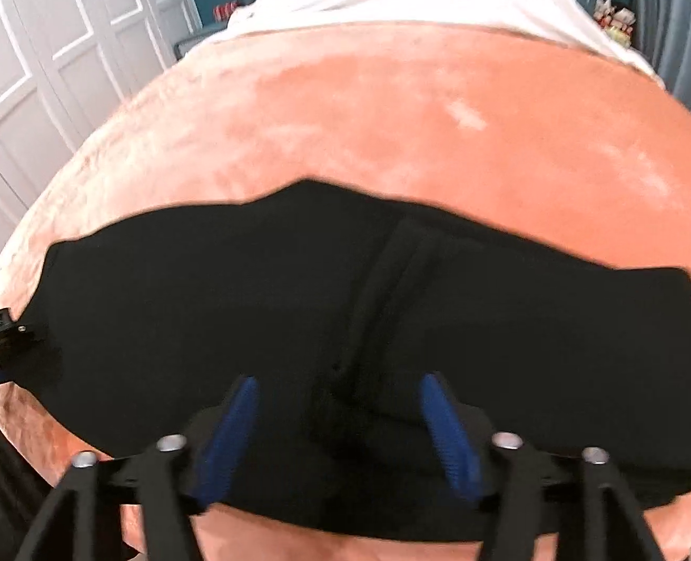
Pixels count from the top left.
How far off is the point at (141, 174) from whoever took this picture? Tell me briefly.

The camera is separated from the point at (141, 174) by 0.364 m.

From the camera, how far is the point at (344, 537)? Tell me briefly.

From where the picture was taken, the point at (344, 537) is about 0.128 m away.

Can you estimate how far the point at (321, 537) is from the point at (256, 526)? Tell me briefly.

The distance separating the point at (256, 526) and the point at (321, 537) is roughly 0.037 m.

